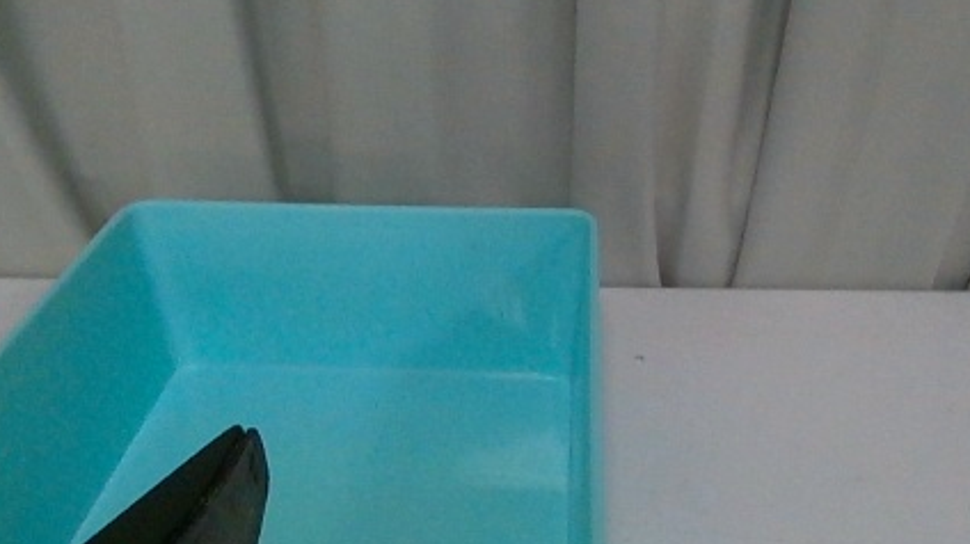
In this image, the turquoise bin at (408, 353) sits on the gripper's left.
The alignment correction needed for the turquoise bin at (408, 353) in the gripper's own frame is 8cm to the left and 23cm down.
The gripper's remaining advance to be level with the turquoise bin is 33cm.
